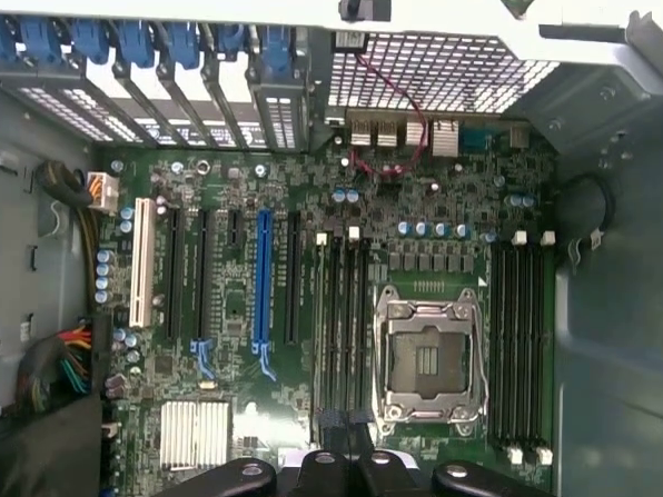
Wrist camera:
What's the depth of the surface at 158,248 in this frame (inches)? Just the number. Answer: 11.9
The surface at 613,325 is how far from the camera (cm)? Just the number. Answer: 26.0
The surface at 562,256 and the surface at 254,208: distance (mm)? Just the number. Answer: 220
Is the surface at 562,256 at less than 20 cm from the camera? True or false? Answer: False
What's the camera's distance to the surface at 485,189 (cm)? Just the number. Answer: 32.0
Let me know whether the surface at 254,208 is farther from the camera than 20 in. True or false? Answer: False
